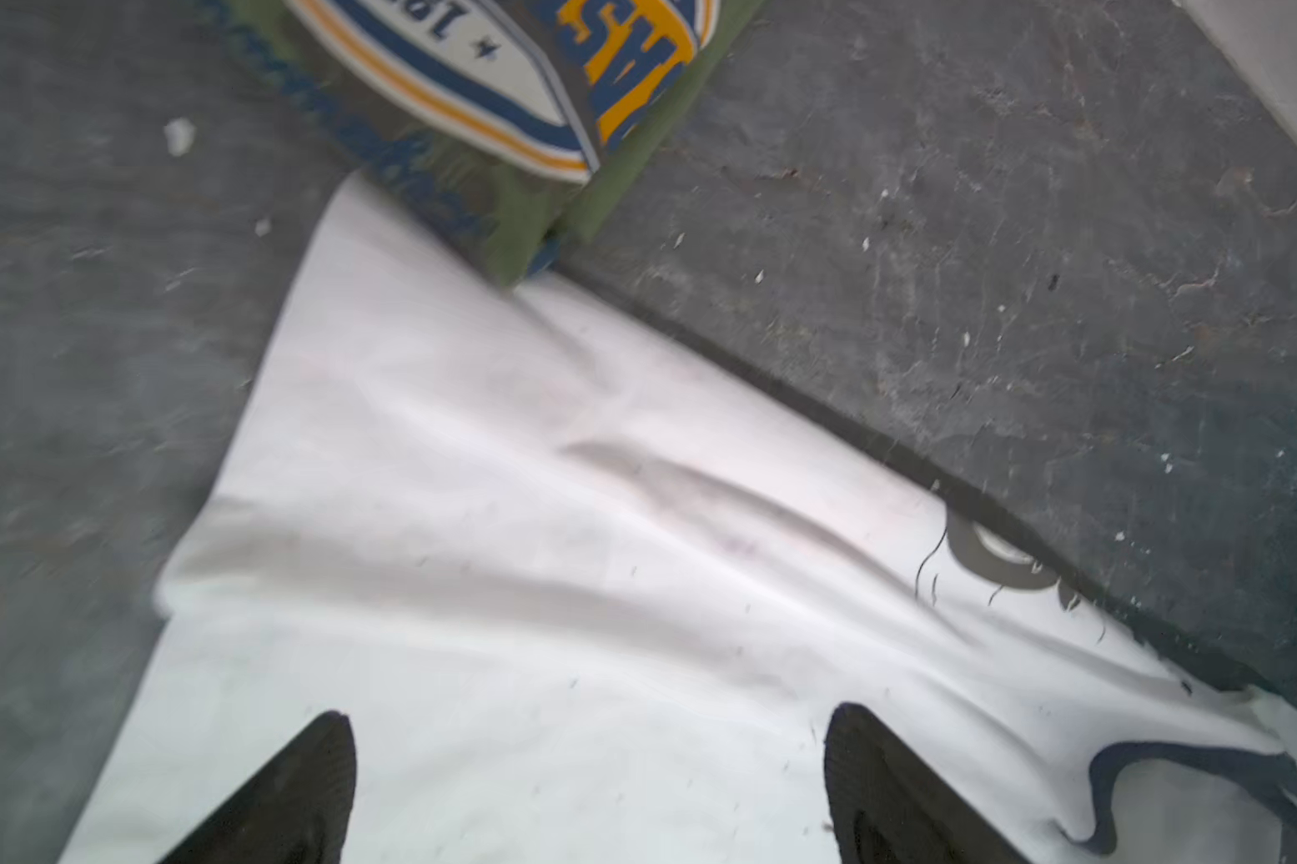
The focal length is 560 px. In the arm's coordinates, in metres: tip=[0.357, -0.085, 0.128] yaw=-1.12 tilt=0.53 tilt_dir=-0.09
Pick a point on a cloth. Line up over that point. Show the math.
Cloth: at (524, 548)
Going straight down, the gripper lands at: (491, 573)
Gap right in the image ≈ 0.013 m
Gap up in the image ≈ 0.008 m
Image right, in the arm's axes = (cos(yaw), sin(yaw)) = (cos(-1.12), sin(-1.12)) = (0.436, -0.900)
Image up, in the arm's axes = (-sin(yaw), cos(yaw)) = (0.900, 0.436)
Move = gap right · image right + gap up · image up = 0.013 · (0.436, -0.900) + 0.008 · (0.900, 0.436) = (0.013, -0.008) m
Goal = tip + move = (0.357, -0.085) + (0.013, -0.008) = (0.370, -0.093) m
Distance to move = √(0.013² + (-0.008)²) = 0.015 m
Lined up before the move (within 0.02 m)? 0.015 < 0.02, so yes
